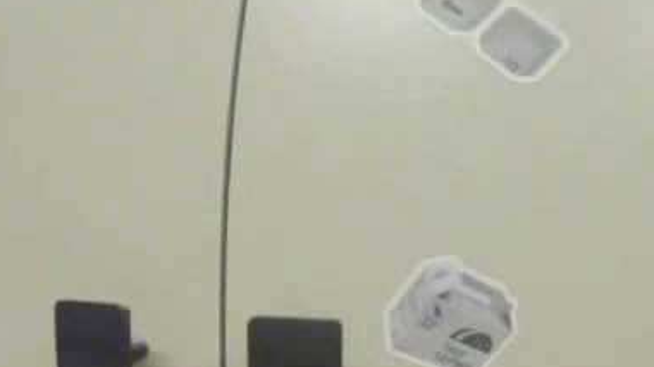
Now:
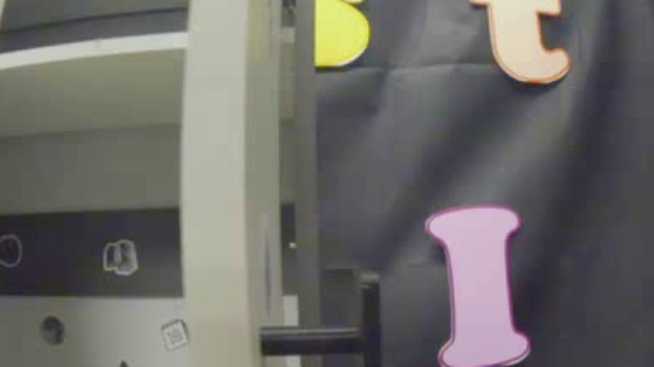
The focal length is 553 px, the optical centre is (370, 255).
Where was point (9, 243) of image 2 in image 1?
hidden
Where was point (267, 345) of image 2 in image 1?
moved
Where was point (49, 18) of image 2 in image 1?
out of view
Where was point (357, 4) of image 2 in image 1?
out of view
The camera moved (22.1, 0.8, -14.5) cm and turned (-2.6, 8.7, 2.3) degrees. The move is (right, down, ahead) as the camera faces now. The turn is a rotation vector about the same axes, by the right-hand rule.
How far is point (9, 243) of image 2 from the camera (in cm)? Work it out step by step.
Same point in image 1: hidden, so can't triangulate
Estimated depth ~ 58.1 cm
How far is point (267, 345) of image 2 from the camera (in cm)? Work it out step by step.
Same point in image 1: it moved, so can't triangulate
Estimated depth ~ 14.8 cm
